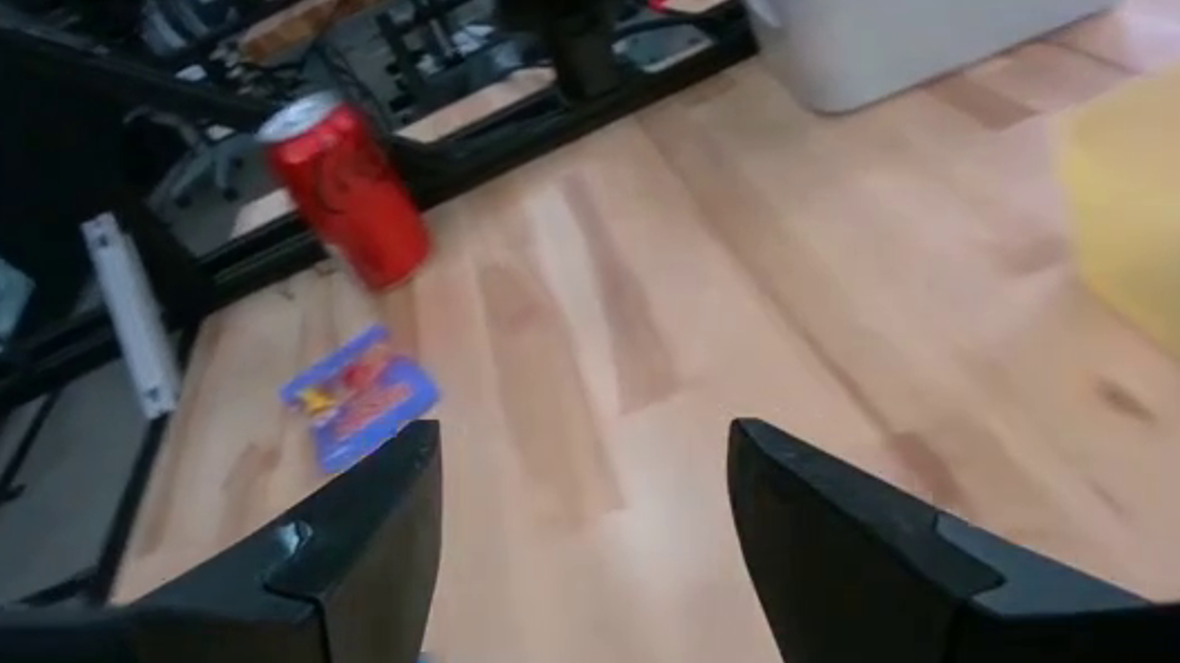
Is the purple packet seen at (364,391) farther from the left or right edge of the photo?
right
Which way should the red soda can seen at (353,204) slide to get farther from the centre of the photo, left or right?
left
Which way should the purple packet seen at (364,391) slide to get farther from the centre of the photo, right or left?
left
